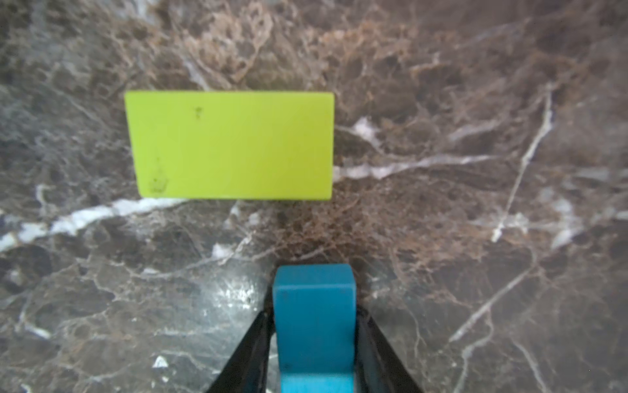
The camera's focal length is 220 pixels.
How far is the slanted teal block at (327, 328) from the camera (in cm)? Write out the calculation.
Physical span ≈ 2.8 cm
Edge pixels: (276, 328), (355, 328)
Span in pixels = 355 - 276 = 79 px
Distance from the camera = focal length · physical span / span in pixels = 220 · 2.8 / 79 = 7.8 cm
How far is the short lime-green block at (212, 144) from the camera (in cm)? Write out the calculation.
Physical span ≈ 6.0 cm
Edge pixels: (131, 144), (332, 145)
Span in pixels = √((332 - 131)² + (145 - 144)²) = 201 px
Distance from the camera = focal length · physical span / span in pixels = 220 · 6.0 / 201 = 6.6 cm
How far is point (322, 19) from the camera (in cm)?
7.1
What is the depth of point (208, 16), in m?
0.071
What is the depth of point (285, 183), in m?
0.068
